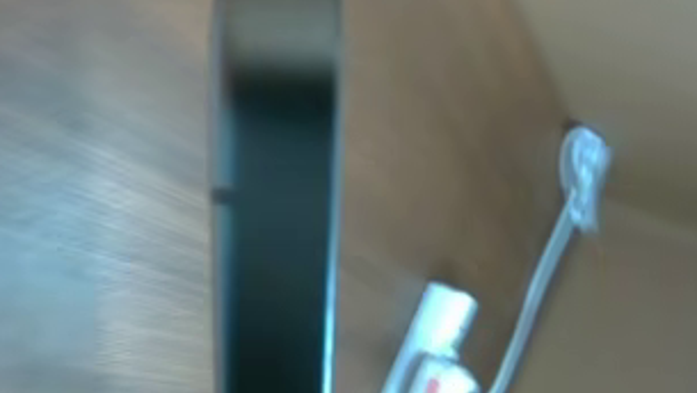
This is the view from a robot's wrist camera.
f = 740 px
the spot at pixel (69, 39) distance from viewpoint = 10.2 in
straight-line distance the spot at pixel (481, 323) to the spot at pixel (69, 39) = 23.0 in
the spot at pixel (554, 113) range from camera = 29.4 in
